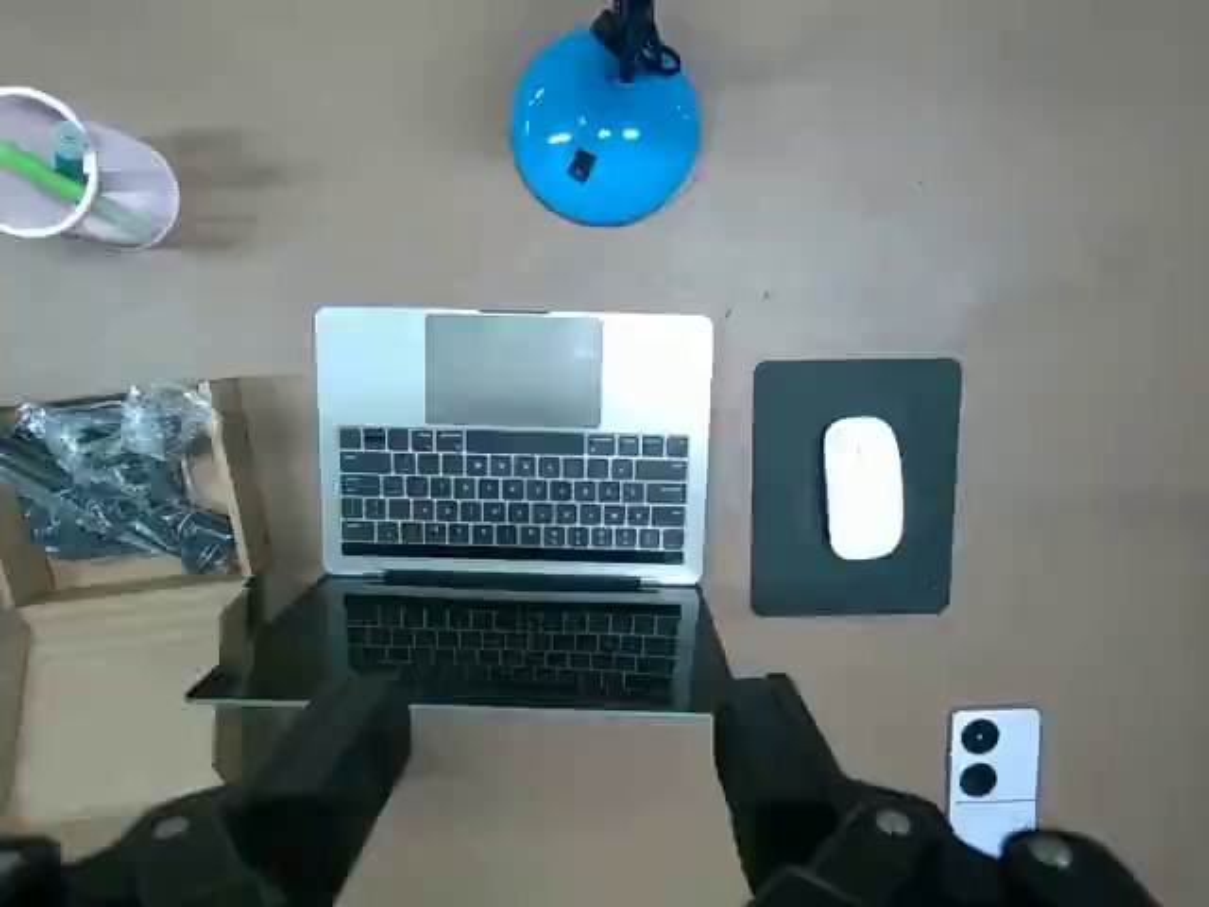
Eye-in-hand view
1. In pixel coordinates where y counts downward from the top row, which of the lamp or the laptop has the larger y value?
The laptop.
2. Were the mouse swapped with the lamp, would the mouse move toward the left side of the frame?
Yes.
3. In image coordinates where y increases downward, which object has the bigger y value: the mouse or the lamp?
The mouse.
4. Which way must the camera pan, right or left, for the mouse to arrive at the middle of the frame?
Right.
